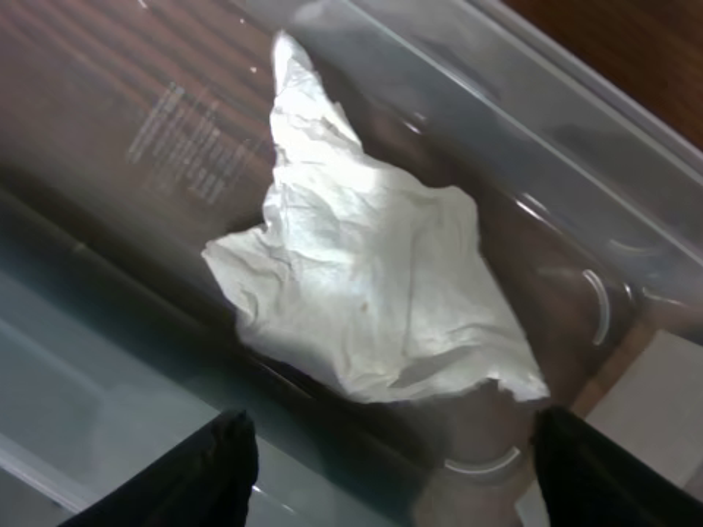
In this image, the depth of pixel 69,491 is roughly 4.1 inches.
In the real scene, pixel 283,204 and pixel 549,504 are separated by 5.0 inches, point to point.
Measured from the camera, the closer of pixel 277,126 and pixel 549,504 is pixel 549,504.
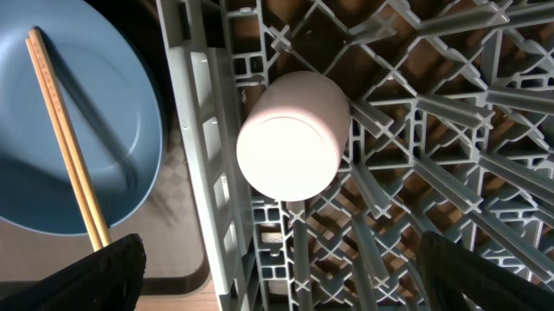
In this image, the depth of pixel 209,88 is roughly 7.1 inches.
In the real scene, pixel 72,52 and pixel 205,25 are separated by 5.3 inches, point to point.
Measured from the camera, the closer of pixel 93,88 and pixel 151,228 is pixel 93,88.
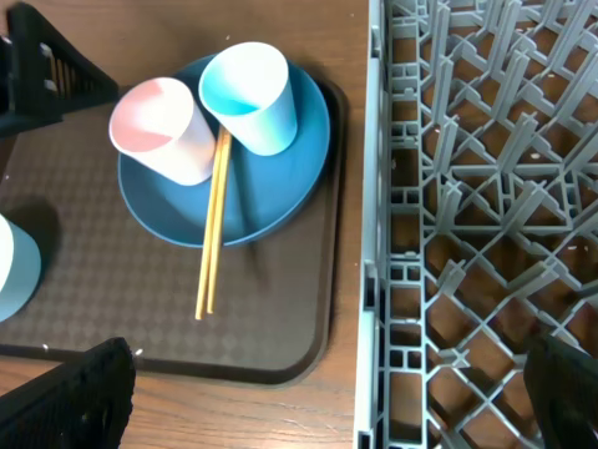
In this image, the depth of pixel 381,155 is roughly 11.6 inches.
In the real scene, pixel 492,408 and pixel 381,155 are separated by 7.9 inches, point to point.
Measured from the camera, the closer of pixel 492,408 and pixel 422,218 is pixel 492,408.
